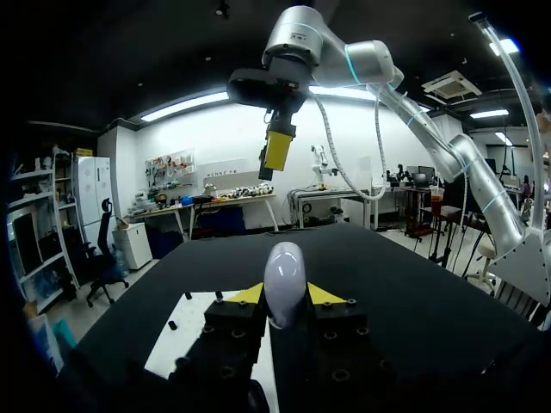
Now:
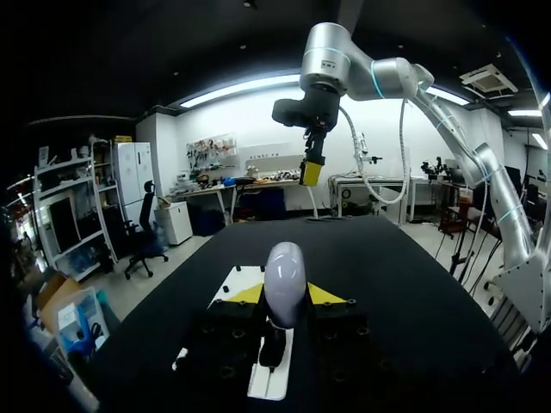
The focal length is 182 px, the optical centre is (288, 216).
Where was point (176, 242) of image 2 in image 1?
[136, 266]
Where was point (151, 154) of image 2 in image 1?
[111, 171]
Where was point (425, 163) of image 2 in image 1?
[387, 172]
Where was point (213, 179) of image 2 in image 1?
[171, 198]
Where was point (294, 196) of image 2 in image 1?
[254, 214]
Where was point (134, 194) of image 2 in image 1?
[93, 213]
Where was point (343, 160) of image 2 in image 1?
[302, 174]
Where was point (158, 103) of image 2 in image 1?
[120, 116]
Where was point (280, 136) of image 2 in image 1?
[237, 152]
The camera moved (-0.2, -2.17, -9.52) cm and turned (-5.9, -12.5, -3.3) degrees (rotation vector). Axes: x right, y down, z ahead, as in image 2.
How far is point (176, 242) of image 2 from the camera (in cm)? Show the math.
Match in image 1: (136, 266)
Lens distortion: too large to triangulate
Depth by eye: about 239.6 cm
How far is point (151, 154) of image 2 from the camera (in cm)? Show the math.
Match in image 1: (111, 171)
Lens distortion: too large to triangulate
Depth by eye: about 268.9 cm
